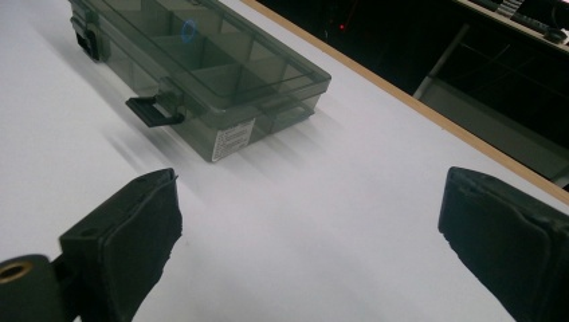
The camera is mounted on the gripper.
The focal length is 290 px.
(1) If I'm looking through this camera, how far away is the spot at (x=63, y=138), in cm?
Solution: Roughly 18.0 centimeters from the viewpoint.
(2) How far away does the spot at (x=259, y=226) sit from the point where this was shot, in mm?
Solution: Approximately 181 millimeters.
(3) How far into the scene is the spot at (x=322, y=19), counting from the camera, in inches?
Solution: The depth is 69.6 inches.
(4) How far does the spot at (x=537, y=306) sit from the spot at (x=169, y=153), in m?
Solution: About 0.195 meters apart.
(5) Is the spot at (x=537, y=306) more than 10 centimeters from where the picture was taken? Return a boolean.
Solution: False
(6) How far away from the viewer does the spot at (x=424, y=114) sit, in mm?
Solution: Somewhere near 443 millimeters.
